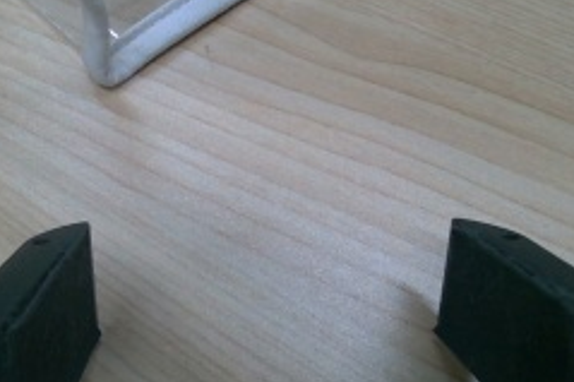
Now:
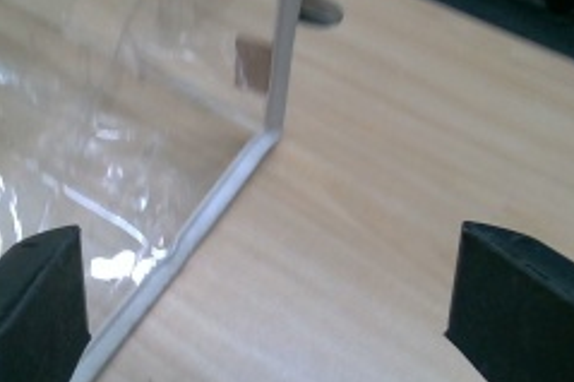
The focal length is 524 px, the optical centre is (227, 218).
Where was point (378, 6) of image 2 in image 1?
out of view
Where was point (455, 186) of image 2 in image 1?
out of view
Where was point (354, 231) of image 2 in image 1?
out of view
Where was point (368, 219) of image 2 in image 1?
out of view
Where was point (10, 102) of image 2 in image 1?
out of view
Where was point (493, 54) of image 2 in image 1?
out of view
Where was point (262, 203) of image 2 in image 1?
out of view
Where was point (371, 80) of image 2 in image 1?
out of view
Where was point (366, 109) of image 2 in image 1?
out of view
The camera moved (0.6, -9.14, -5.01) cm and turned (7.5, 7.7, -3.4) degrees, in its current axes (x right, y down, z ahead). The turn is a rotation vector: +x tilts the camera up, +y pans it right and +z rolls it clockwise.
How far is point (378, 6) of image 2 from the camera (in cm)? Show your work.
Match in image 1: out of view, so can't triangulate
Depth ≈ 40.3 cm
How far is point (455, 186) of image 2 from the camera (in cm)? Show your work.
Match in image 1: out of view, so can't triangulate
Depth ≈ 29.0 cm
